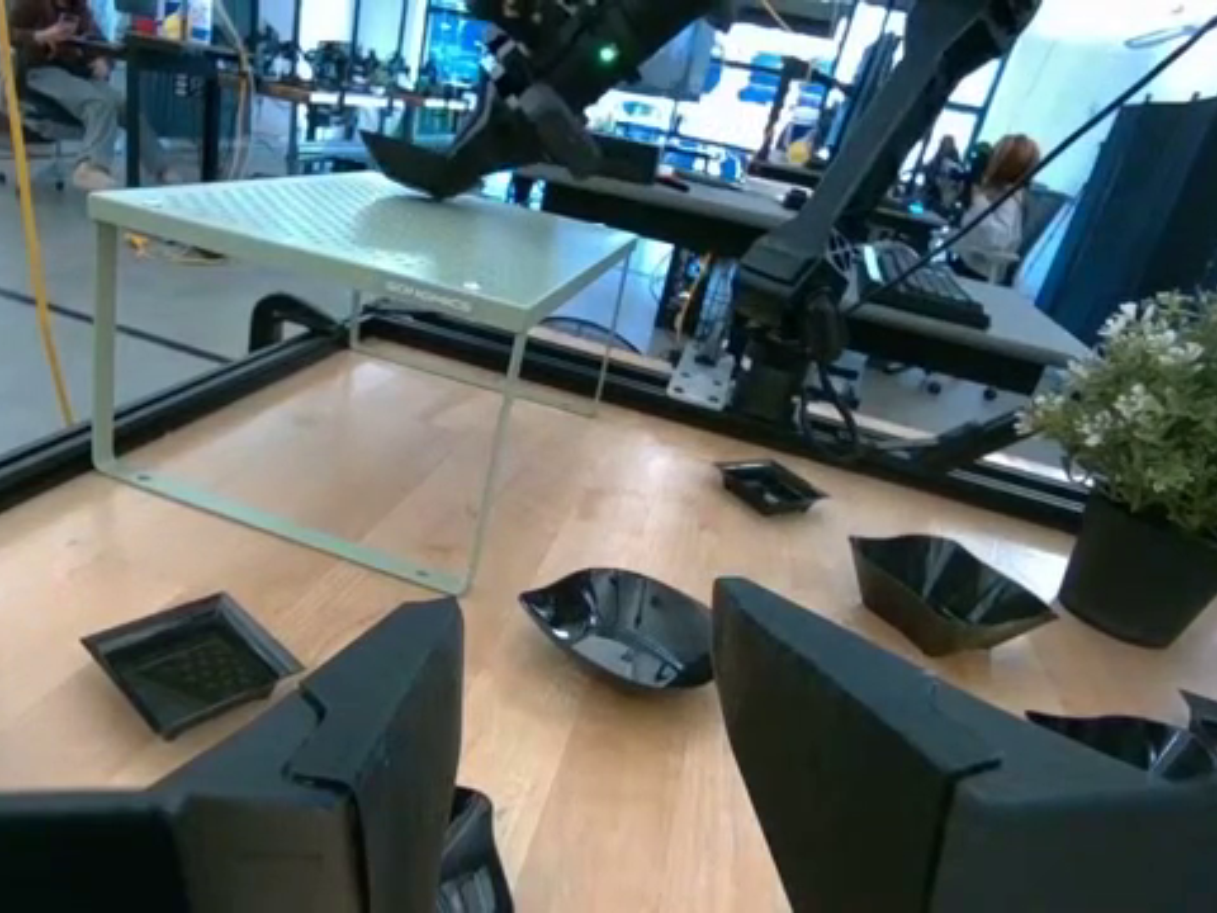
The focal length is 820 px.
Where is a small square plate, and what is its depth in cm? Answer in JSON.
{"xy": [196, 660], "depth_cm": 32.6}
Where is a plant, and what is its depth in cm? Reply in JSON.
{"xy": [1175, 417], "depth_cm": 42.4}
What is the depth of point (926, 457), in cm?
66.5
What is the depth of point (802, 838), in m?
0.081
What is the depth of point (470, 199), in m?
0.626
